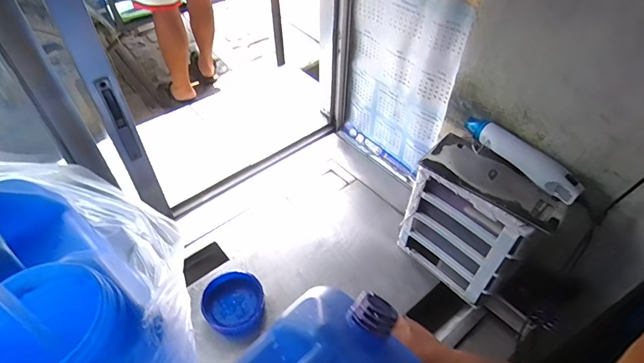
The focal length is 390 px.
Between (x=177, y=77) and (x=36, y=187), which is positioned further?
(x=177, y=77)

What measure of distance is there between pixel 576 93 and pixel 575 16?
10.6 cm

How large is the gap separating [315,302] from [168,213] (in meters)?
0.61

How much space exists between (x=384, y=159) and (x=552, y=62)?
0.52 meters

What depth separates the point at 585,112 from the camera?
0.57m

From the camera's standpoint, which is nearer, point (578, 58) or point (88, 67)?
point (578, 58)

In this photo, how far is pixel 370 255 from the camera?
851 mm

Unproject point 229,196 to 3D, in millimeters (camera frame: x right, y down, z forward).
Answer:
(-232, 37, 981)

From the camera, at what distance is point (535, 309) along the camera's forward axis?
747mm

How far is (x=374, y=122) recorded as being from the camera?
3.357 ft

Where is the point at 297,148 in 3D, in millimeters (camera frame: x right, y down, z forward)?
(-69, -92, 1099)

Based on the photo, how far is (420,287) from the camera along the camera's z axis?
2.648 feet

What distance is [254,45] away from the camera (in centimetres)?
208.4

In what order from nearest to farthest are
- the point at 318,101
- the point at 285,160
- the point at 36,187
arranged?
the point at 36,187, the point at 285,160, the point at 318,101

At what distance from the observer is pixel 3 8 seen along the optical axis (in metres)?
0.53

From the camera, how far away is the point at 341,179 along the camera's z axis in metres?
1.01

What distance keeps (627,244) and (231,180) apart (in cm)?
82.2

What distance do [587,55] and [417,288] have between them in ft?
1.65

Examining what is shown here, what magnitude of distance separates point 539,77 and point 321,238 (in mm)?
525

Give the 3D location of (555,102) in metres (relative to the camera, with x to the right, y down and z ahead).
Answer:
(0.356, -0.120, 0.597)

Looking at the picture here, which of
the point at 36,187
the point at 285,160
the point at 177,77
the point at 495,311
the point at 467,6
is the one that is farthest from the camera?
the point at 177,77

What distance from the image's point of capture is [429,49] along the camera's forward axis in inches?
30.64

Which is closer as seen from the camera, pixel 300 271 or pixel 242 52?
pixel 300 271
